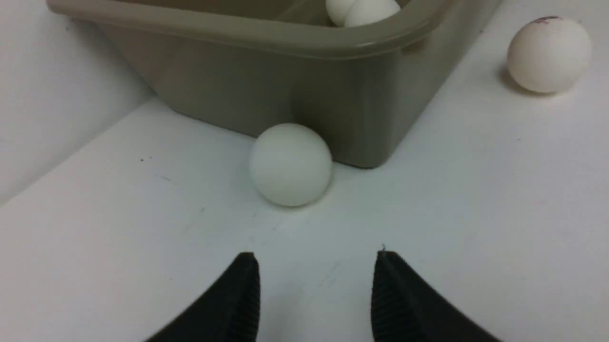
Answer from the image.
The corner ball at (x=290, y=164) measures 38 millimeters across.
